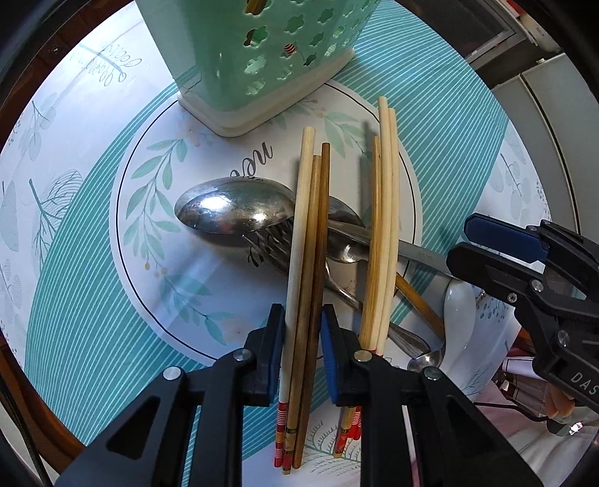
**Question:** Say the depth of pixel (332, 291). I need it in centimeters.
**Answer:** approx. 13.9cm

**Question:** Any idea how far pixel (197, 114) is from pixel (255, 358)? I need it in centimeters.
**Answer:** approx. 13.9cm

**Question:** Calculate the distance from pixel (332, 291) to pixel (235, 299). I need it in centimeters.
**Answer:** approx. 5.8cm

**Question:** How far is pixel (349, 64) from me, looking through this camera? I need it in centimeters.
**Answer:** approx. 13.3cm

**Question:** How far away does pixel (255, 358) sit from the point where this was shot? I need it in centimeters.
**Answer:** approx. 8.0cm

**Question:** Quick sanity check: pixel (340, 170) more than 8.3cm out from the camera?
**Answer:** yes

